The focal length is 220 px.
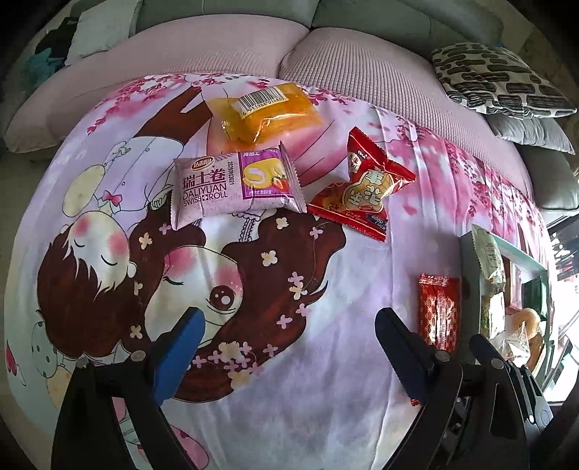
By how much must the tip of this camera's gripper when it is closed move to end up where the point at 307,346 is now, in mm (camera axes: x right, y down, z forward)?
(14, 37, 20)

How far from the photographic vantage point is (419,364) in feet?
0.209

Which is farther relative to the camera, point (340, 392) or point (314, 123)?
point (314, 123)

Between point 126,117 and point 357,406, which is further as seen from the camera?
point 126,117

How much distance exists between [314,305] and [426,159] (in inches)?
9.33

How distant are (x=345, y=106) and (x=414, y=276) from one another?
0.750ft

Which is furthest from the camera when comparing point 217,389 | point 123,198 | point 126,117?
point 126,117

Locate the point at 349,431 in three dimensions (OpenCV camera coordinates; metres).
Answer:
(0.049, 0.148, 0.130)

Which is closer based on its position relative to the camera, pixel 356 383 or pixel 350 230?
pixel 356 383

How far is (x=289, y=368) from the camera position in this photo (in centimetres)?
14.5

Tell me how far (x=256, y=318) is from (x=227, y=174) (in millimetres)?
105

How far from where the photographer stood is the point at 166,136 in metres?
0.184

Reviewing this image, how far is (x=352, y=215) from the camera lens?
0.594ft

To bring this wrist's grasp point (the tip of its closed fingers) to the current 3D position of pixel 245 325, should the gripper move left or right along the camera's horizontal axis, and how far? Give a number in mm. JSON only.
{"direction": "left", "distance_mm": 31}

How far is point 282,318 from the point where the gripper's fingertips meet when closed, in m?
0.030

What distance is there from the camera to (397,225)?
7.57 inches

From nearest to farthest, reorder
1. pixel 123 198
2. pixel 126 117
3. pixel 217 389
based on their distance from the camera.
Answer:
pixel 217 389 < pixel 123 198 < pixel 126 117

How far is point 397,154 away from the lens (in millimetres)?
225

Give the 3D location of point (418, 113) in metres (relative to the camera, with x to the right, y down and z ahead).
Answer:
(0.222, -0.230, 0.277)

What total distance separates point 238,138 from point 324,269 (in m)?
0.134

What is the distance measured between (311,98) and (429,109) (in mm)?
239

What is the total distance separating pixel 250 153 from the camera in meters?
0.155

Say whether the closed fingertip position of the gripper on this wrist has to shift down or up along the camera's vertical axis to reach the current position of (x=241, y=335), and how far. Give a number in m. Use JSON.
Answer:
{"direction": "down", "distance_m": 0.028}

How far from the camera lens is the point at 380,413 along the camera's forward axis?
0.136 meters

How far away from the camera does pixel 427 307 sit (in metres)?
0.161

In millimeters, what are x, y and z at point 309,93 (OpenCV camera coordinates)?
(28, -211, 246)

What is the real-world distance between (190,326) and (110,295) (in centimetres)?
11.4
